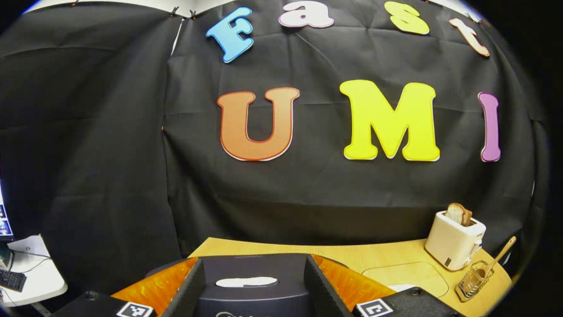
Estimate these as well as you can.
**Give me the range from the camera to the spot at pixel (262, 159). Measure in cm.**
I'd estimate 65.3 cm.

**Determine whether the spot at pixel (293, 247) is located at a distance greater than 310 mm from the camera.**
yes

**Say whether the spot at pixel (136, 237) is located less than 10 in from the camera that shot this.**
no

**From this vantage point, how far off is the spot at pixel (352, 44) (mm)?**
I'd estimate 566 mm.

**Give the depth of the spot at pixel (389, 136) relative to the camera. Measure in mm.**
Its depth is about 547 mm.

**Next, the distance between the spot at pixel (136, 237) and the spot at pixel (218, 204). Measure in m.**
I'd say 0.433 m.

